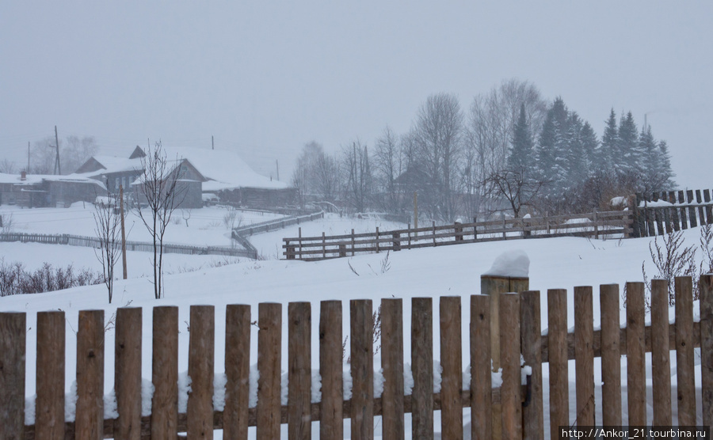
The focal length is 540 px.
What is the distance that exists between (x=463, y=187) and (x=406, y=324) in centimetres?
5357

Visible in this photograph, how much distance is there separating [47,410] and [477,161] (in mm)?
56897

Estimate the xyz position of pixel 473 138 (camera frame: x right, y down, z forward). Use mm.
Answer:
(12198, -8559, 56750)

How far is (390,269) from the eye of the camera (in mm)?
13633

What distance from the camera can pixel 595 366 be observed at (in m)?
4.45

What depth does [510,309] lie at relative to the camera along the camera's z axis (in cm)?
246

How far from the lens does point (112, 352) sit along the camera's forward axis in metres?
4.61

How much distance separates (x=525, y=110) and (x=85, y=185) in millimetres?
47427

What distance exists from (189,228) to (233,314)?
146 ft

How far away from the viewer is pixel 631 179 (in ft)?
85.6

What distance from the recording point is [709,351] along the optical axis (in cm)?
295

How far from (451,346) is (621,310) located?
4568 mm

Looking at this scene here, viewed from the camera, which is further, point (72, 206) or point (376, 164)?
point (376, 164)

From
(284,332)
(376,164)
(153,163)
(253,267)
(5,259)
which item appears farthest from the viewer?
(376,164)

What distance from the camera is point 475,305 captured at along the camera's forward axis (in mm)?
2418

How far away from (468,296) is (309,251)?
1683cm

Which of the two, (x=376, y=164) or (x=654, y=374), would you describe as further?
(x=376, y=164)

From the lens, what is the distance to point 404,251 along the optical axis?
20.4 meters

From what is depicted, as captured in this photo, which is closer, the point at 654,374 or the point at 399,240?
the point at 654,374

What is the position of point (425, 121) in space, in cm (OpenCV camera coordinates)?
(718, -1034, 5700)

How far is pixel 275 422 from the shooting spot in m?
2.16

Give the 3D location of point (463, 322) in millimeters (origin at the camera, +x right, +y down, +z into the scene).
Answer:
(1121, 1071, 5676)

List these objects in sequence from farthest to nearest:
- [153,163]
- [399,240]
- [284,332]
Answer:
[399,240]
[153,163]
[284,332]
